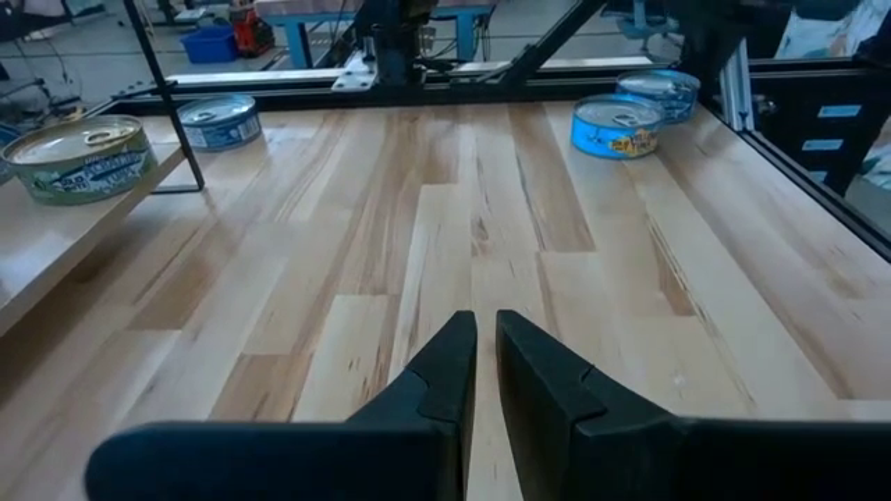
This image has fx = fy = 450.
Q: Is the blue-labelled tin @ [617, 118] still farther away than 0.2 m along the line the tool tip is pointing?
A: Yes.
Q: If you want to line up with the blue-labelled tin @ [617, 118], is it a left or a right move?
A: Right.
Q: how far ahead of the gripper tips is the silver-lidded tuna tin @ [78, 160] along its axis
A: 8.3 in.
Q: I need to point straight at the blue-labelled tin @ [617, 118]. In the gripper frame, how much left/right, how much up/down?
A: 5.8 in right, 1.3 in up.
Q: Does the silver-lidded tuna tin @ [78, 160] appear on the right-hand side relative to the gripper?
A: No.
